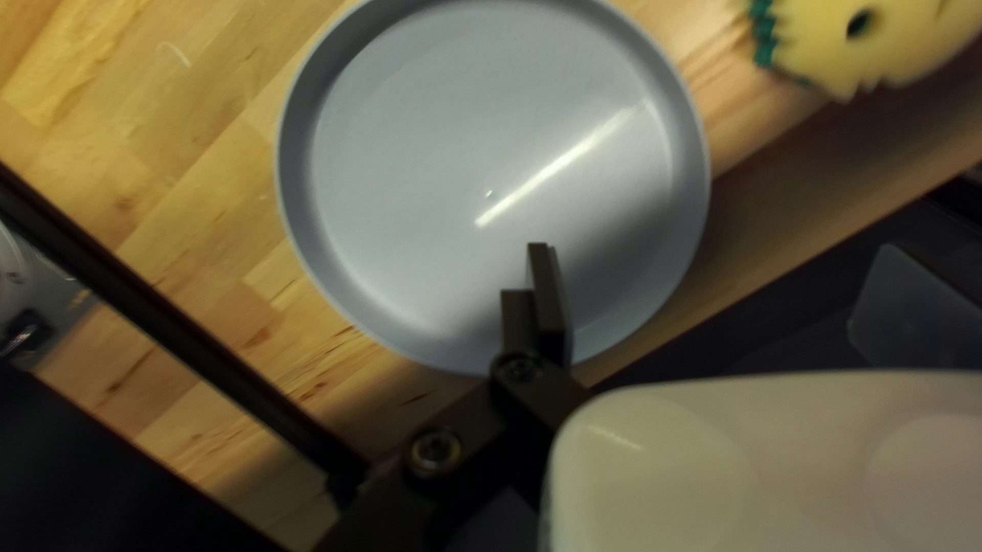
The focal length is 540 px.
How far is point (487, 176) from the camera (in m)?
0.33
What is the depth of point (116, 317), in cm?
40.6
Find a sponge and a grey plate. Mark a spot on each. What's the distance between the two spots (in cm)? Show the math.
Sponge: at (870, 40), depth: about 24.8 cm
Grey plate: at (461, 153), depth: about 32.3 cm
Offset in the image plane: about 19.4 cm
Depth offset = 32.3 - 24.8 = 7.5 cm
Distance = sqrt(offset in the image plane^2 + depth offset^2) = sqrt(19.4^2 + 7.5^2) = 20.8 cm
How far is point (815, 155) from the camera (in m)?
0.31
